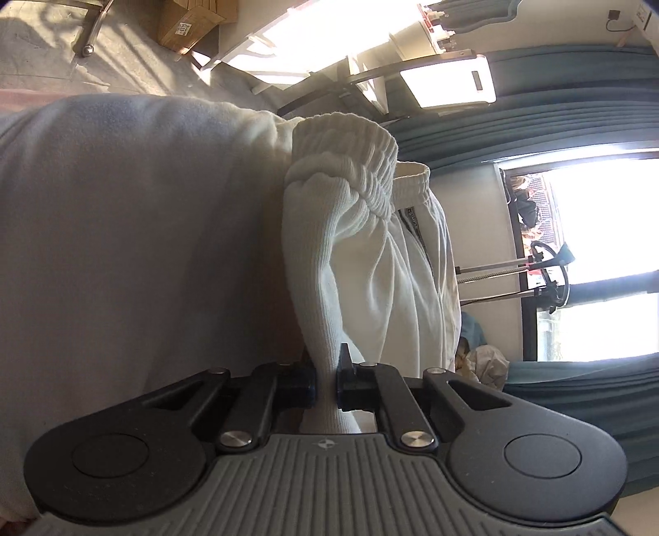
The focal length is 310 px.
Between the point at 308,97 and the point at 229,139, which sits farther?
the point at 308,97

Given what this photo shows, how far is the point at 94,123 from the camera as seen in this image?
0.322ft

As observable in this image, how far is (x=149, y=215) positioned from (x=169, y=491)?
119 mm

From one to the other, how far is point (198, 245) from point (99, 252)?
0.054m

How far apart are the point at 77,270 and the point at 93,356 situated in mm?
36

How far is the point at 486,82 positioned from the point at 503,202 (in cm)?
80.1

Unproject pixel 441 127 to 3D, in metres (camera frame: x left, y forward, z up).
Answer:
(-0.673, 1.569, 0.866)

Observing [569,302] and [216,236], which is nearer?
[216,236]

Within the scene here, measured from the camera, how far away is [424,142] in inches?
64.54

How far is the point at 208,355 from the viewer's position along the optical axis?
0.153 m

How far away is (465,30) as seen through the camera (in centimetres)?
106.9

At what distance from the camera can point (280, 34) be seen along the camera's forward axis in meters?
0.753

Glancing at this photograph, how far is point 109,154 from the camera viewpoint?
0.105 metres

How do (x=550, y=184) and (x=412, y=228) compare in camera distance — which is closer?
(x=412, y=228)

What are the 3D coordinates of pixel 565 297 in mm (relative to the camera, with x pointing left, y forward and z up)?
(-1051, 1061, -93)

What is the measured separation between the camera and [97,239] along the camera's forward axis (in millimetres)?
102

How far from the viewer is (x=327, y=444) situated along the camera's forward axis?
0.197 ft

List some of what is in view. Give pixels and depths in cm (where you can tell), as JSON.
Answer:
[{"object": "pale bed sheet", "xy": [123, 227], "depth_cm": 11.3}, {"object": "cardboard box", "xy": [193, 20]}, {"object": "metal stand", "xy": [500, 264], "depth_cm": 136.4}]
